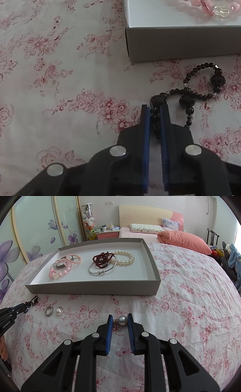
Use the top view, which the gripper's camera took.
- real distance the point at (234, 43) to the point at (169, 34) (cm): 5.4
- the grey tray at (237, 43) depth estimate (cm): 13.0
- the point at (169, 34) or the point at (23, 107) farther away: point at (23, 107)
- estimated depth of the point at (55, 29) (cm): 18.7
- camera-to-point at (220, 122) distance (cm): 12.1
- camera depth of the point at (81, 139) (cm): 12.9
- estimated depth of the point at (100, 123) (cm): 13.3
